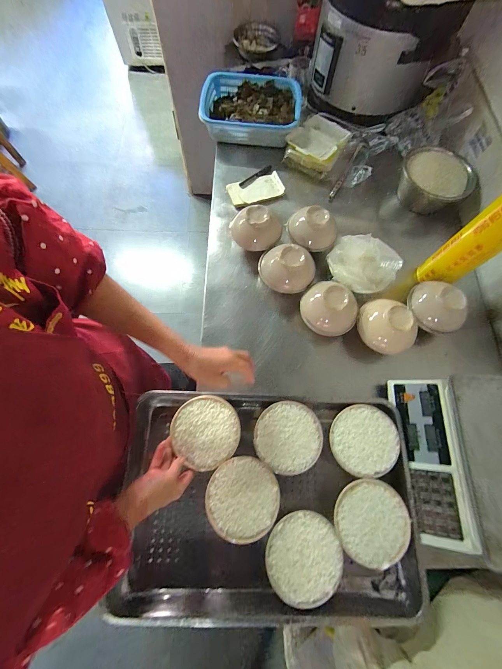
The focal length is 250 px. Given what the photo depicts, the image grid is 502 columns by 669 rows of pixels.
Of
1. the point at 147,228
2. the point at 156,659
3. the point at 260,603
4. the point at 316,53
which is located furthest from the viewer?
the point at 147,228

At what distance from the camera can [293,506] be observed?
0.54 meters

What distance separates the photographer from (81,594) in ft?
1.04

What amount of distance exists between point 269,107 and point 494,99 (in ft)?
2.31

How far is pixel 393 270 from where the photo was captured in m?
0.64

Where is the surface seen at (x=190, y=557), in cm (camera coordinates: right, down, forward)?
(-12.4, 45.6, 51.3)

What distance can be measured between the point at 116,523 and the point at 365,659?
589 millimetres

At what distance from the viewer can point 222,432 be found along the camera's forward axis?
539mm

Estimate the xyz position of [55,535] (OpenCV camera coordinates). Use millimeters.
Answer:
(-175, 179, 225)

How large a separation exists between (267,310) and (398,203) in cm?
62.0

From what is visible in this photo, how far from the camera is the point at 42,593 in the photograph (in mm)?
209

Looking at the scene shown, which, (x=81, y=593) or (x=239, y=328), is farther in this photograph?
(x=239, y=328)

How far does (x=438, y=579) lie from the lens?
0.59 meters

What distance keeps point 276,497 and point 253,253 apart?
60.7 centimetres

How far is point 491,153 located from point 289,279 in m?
0.73

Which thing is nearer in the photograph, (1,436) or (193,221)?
(1,436)

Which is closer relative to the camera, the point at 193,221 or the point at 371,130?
the point at 371,130

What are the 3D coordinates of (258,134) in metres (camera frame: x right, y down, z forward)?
(0.027, -0.689, 0.866)

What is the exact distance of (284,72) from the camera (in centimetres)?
94.5

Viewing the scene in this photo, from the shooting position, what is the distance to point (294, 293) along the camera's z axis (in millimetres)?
683

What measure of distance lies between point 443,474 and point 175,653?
5.712ft

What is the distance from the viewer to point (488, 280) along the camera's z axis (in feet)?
2.38

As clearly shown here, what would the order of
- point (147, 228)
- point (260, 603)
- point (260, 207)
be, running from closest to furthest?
point (260, 603)
point (260, 207)
point (147, 228)
